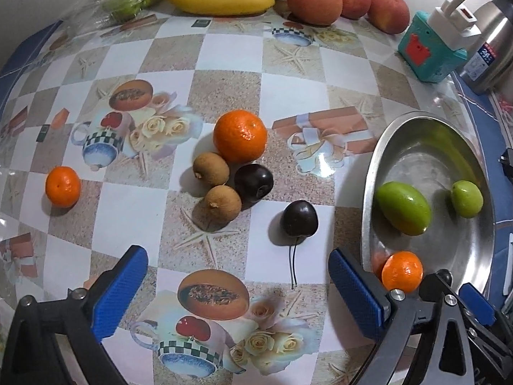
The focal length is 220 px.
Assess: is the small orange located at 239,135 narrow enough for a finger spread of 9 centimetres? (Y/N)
Y
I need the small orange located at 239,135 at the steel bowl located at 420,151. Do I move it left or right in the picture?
Right
